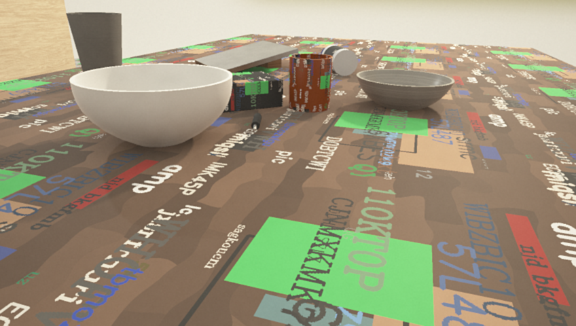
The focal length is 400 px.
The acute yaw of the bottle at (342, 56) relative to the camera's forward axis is 11 degrees.
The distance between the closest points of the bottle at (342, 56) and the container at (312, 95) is 21.2 cm.
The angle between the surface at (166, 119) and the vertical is 23 degrees.
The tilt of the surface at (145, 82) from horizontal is 73 degrees.
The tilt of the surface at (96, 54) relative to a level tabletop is 84 degrees.
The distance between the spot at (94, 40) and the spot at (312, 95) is 34.2 cm.
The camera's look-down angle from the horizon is 22 degrees.
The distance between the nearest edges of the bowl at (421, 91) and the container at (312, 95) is 3.8 cm.
